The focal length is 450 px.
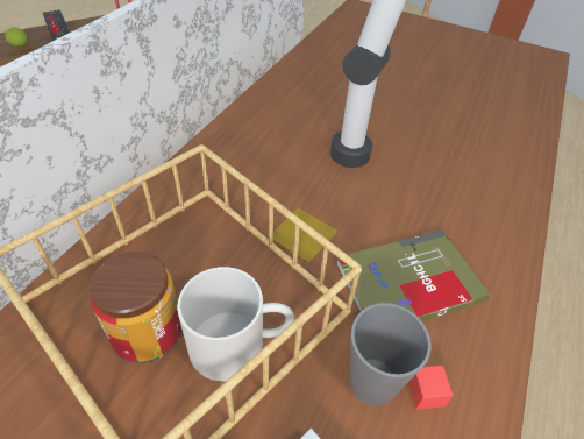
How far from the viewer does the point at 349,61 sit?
657mm

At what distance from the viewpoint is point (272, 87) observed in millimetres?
958

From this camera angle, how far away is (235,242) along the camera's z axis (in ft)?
2.203

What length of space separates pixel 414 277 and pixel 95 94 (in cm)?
61.0

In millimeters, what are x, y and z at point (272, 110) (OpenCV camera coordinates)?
(-38, -221, 903)

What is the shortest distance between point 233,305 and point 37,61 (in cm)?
45.9

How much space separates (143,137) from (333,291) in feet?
2.030

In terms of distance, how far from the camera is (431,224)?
2.341 feet

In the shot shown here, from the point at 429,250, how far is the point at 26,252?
0.663 metres

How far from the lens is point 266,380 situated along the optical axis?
19.66 inches

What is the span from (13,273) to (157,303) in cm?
43.7

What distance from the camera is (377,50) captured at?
64.0 cm

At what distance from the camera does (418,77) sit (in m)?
1.017

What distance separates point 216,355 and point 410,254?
0.312 m

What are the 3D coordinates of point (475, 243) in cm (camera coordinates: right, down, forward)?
(28.3, 3.8, 69.0)

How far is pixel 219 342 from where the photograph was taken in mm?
465

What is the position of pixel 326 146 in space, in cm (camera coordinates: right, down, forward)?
(6.5, -13.7, 83.3)

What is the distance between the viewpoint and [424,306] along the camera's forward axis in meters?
0.591
